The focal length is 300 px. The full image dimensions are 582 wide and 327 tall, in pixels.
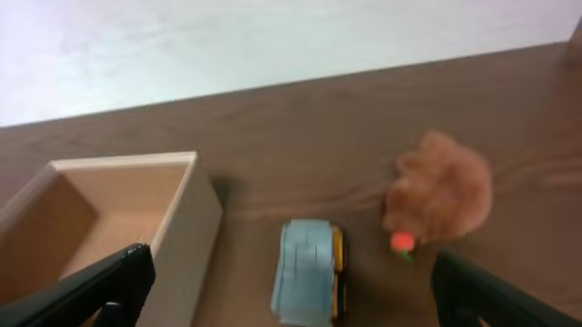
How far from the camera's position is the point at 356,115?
1.635 feet

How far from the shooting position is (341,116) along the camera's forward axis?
1.647 ft

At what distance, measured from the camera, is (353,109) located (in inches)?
20.23

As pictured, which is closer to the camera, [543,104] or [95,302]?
[95,302]

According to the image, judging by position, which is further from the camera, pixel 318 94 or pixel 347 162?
pixel 318 94

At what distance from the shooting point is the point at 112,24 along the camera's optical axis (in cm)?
52.2

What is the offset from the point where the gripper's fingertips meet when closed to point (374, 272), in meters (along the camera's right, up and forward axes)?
(0.086, -0.076, 0.198)

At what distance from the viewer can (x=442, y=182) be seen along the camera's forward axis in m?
0.28

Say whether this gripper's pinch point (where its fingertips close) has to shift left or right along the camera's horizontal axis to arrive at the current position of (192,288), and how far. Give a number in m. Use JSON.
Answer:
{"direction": "left", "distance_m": 0.094}

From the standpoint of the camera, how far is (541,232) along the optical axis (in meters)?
0.30

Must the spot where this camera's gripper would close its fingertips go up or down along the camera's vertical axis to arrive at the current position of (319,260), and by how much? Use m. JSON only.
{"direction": "down", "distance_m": 0.045}

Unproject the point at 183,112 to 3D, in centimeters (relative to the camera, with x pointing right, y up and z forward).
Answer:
(-21.0, 10.0, 58.8)

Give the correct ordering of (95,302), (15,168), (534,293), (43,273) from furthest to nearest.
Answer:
1. (15,168)
2. (43,273)
3. (534,293)
4. (95,302)

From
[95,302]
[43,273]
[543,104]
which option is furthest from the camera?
[543,104]

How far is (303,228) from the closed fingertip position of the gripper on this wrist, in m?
0.16

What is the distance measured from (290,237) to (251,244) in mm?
102

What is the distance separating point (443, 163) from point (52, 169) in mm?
422

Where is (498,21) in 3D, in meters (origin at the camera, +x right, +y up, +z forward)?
(0.405, 0.272, 0.562)

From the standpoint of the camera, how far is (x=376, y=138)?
0.45 metres

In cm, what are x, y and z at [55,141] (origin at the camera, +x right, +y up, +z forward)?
(-45.9, 4.2, 57.7)

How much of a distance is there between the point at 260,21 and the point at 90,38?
0.32 meters

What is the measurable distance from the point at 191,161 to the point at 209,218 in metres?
0.07

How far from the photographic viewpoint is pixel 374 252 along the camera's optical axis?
0.31 metres

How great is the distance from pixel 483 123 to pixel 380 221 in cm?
24.7

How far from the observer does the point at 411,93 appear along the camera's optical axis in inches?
20.67

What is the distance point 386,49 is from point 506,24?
0.23 meters
